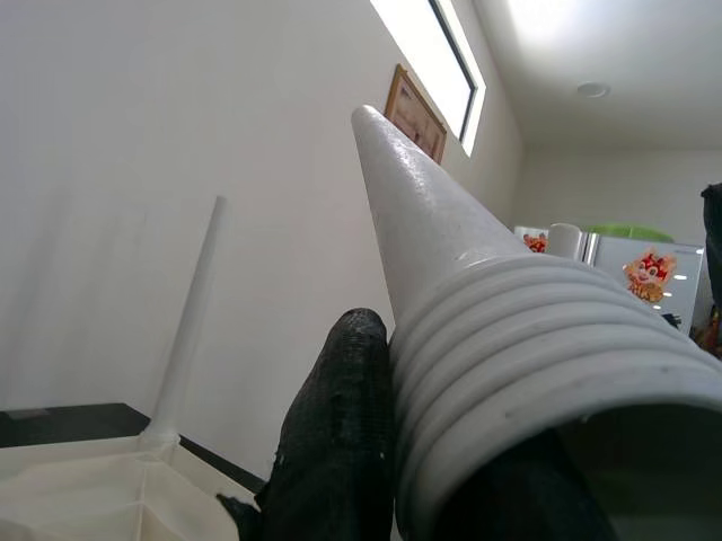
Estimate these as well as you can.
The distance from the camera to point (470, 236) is 8.2 cm.
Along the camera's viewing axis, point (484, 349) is 6.4 cm out.
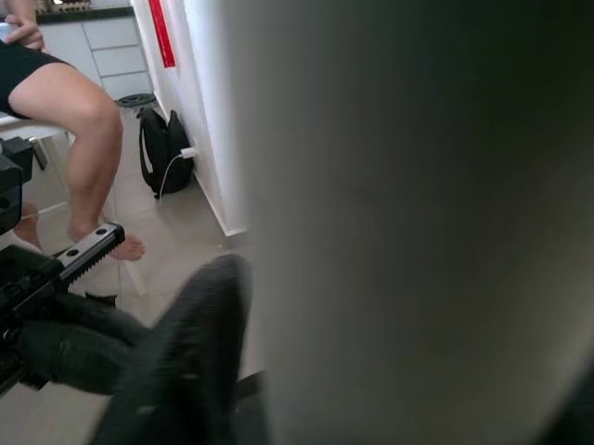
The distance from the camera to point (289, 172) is 8.2 cm.
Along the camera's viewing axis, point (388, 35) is 6.3 cm out.
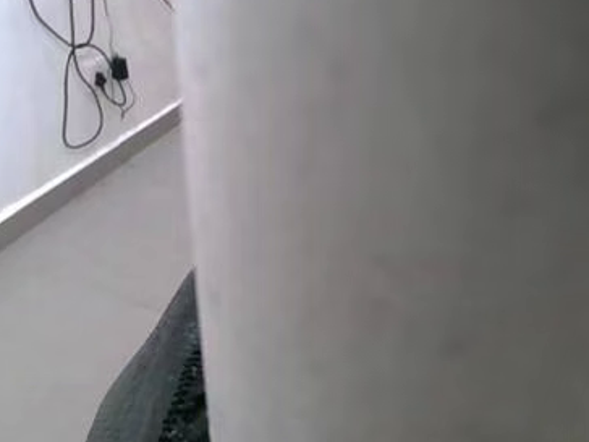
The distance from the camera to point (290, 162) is 4.9 cm.
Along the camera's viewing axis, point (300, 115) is 4.7 cm out.
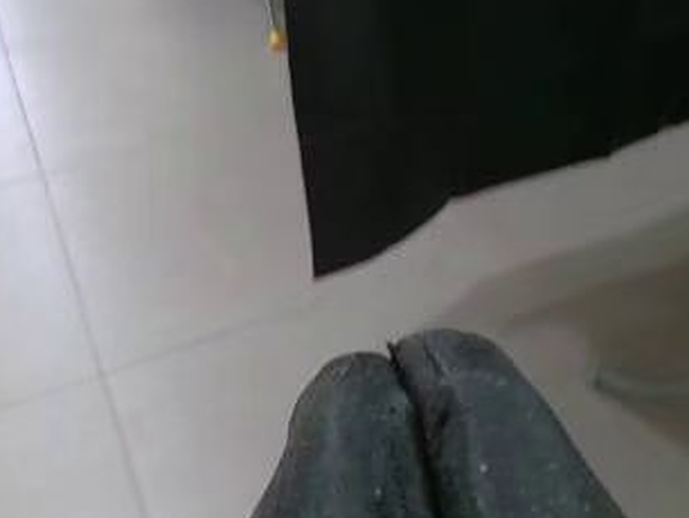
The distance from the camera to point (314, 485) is 7.1 cm.
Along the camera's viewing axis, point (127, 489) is 103.1 cm out.
